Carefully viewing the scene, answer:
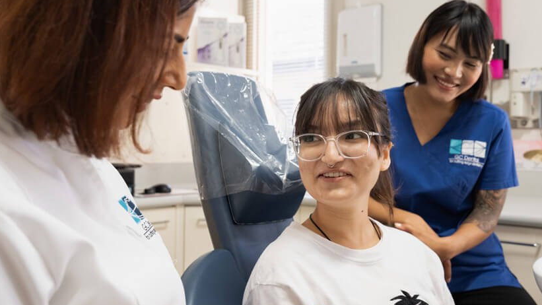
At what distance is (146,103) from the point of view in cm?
66

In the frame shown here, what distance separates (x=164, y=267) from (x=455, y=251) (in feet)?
3.31

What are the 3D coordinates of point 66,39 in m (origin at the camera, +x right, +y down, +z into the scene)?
(-0.20, -0.11, 0.55)

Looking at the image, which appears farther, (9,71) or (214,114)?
(214,114)

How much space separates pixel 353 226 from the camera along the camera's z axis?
1.20m

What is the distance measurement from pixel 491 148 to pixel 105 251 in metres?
1.31

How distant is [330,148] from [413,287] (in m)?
0.36

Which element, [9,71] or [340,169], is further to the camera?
[340,169]

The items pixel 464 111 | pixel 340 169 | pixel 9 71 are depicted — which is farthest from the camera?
pixel 464 111

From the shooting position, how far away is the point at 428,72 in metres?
1.58

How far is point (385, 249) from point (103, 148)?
78cm

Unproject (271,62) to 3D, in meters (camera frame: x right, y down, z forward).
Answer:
(0.01, -0.61, 3.68)

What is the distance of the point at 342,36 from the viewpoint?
120 inches

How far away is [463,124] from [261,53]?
7.30ft

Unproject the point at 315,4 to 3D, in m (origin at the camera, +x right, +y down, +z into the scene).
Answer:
(0.28, -0.94, 3.39)

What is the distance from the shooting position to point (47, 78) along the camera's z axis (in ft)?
1.80

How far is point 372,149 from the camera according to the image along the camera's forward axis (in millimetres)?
1192

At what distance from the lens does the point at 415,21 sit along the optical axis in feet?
9.13

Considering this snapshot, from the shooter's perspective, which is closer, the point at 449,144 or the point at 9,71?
the point at 9,71

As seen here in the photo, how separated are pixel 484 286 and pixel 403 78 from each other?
1.56 metres

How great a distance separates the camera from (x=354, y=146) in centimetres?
116

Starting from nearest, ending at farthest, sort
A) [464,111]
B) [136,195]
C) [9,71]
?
1. [9,71]
2. [464,111]
3. [136,195]

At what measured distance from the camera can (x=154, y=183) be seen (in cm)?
332
